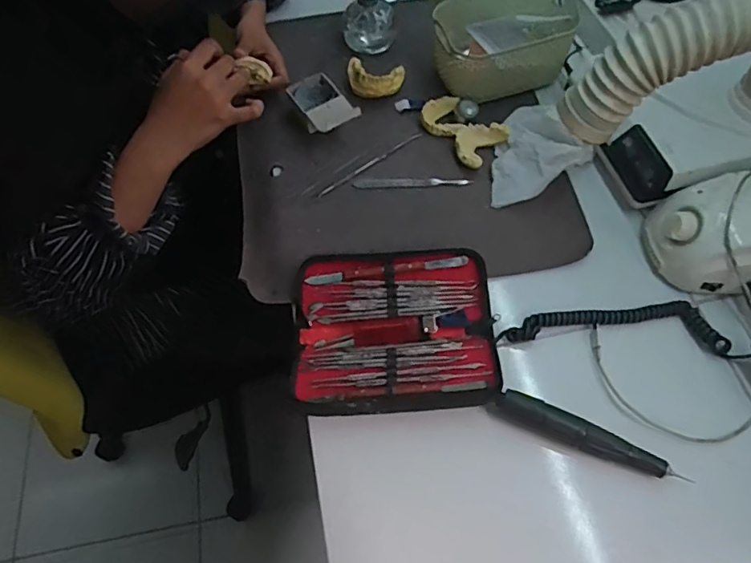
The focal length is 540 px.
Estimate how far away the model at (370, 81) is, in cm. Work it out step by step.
Edge pixels: (347, 77), (405, 77)
Actual size parallel to the image plane: about 7.6 cm
Size in pixels = 405 - 347 = 58 px
Distance from the camera = focal length * actual size / size in pixels = 540 * 7.6 / 58 = 70.8 cm
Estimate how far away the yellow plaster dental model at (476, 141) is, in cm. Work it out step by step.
Edge pixels: (454, 138), (508, 138)
Actual size parallel to the image plane: about 6.5 cm
Size in pixels = 508 - 454 = 54 px
Distance from the camera = focal length * actual size / size in pixels = 540 * 6.5 / 54 = 65.0 cm
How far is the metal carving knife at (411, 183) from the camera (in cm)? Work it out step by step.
Edge pixels: (351, 184), (472, 183)
Actual size parallel to the image plane: about 14.3 cm
Size in pixels = sqrt((472 - 351)^2 + (184 - 183)^2) = 121 px
Distance from the camera = focal length * actual size / size in pixels = 540 * 14.3 / 121 = 63.8 cm
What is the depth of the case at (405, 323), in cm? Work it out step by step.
Edge pixels: (292, 372), (501, 372)
Actual size parallel to the image plane: about 20.8 cm
Size in pixels = 501 - 292 = 209 px
Distance from the camera = focal length * actual size / size in pixels = 540 * 20.8 / 209 = 53.7 cm
